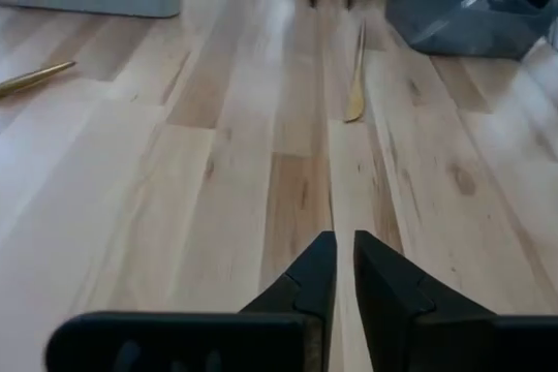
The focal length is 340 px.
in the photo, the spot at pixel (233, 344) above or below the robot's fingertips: below
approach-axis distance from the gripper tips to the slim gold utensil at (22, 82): 16.6 cm
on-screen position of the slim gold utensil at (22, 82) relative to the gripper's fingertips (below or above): above
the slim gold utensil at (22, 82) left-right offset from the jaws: left by 23.4 cm
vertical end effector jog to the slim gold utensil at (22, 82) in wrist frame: up by 4.6 cm
